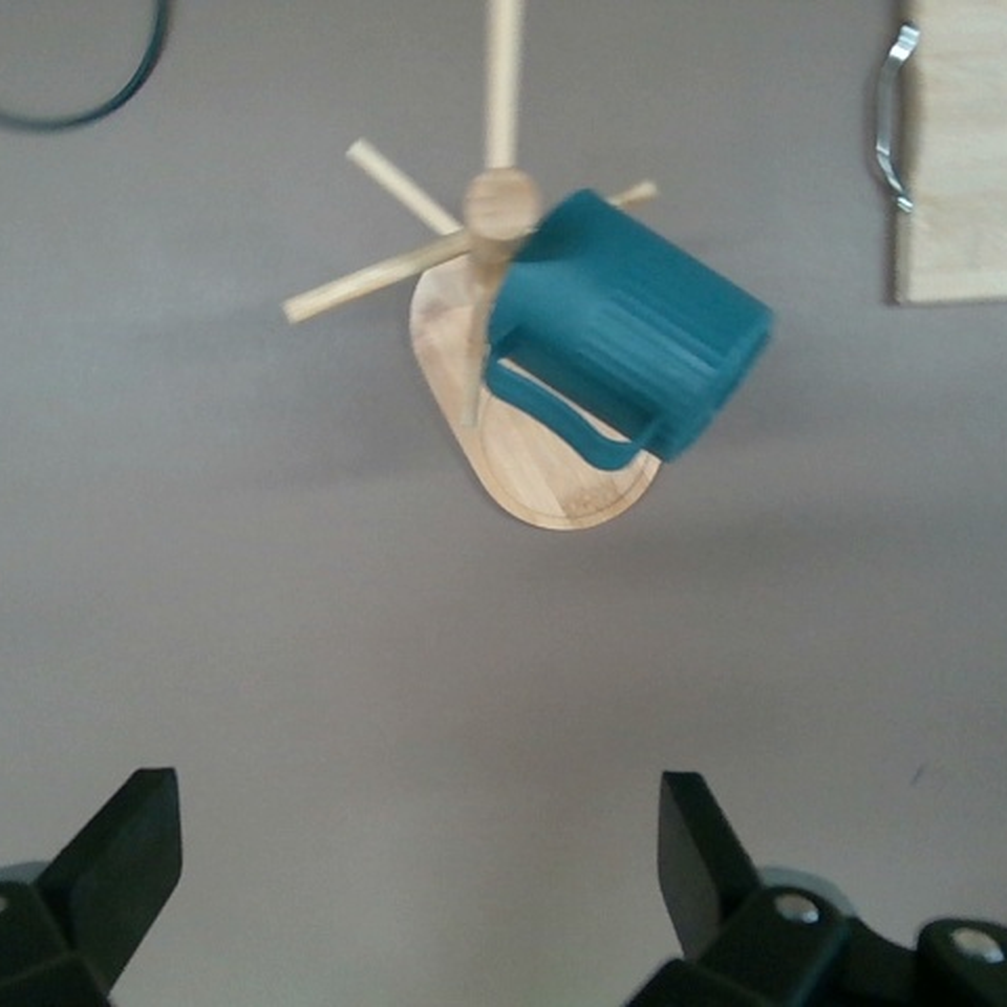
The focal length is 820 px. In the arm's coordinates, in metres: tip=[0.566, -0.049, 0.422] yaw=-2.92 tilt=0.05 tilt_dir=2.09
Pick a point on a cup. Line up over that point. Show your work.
Cup: pixel (634, 317)
Spot straight below the gripper: (448, 520)
Error right in the picture: about 0.078 m
Error up in the picture: about 0.115 m
Picture right, in the arm's axes = (cos(yaw), sin(yaw)) = (cos(-2.92), sin(-2.92)) = (-0.976, -0.220)
Picture up, in the arm's axes = (-sin(yaw), cos(yaw)) = (0.220, -0.976)
Move = error right * picture right + error up * picture up = 0.078 * (-0.976, -0.220) + 0.115 * (0.220, -0.976) = (-0.051, -0.129) m
New position = tip + move = (0.566, -0.049) + (-0.051, -0.129) = (0.515, -0.178) m
Distance to move = sqrt((-0.051)^2 + (-0.129)^2) = 0.139 m
Already lined up (within 0.02 m)? 0.139 >= 0.02, so no
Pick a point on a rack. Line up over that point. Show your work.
Rack: pixel (548, 475)
Spot straight below the gripper: (448, 520)
Error right in the picture: about 0.071 m
Error up in the picture: about 0.032 m
Picture right, in the arm's axes = (cos(yaw), sin(yaw)) = (cos(-2.92), sin(-2.92)) = (-0.976, -0.220)
Picture up, in the arm's axes = (-sin(yaw), cos(yaw)) = (0.220, -0.976)
Move = error right * picture right + error up * picture up = 0.071 * (-0.976, -0.220) + 0.032 * (0.220, -0.976) = (-0.062, -0.047) m
New position = tip + move = (0.566, -0.049) + (-0.062, -0.047) = (0.504, -0.096) m
Distance to move = sqrt((-0.062)^2 + (-0.047)^2) = 0.078 m
Already lined up (within 0.02 m)? 0.078 >= 0.02, so no
